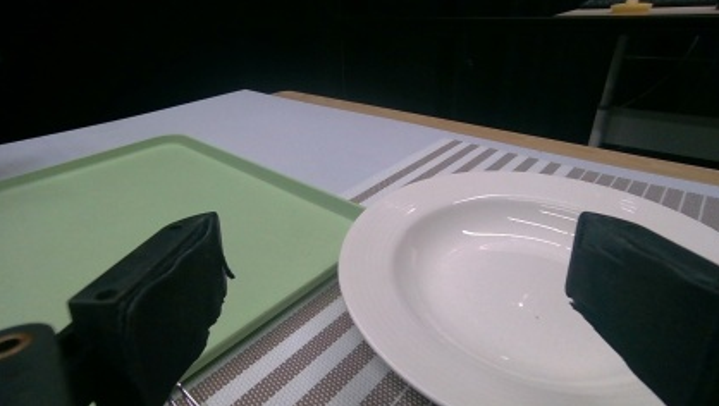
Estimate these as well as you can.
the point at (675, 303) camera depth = 2.5 inches
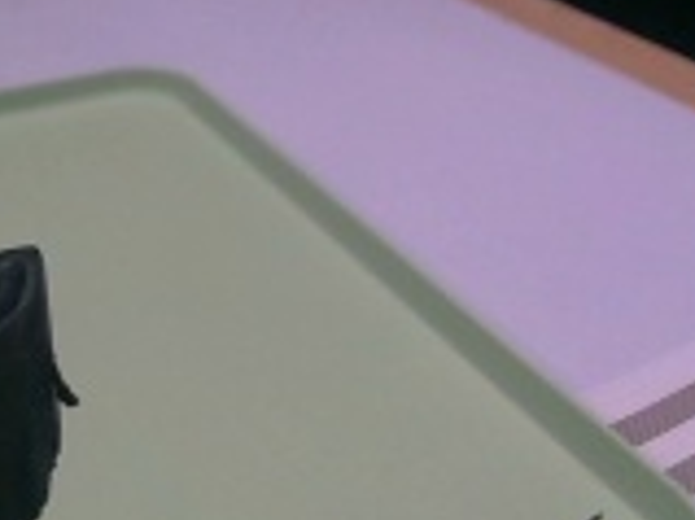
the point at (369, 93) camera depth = 20.5 inches
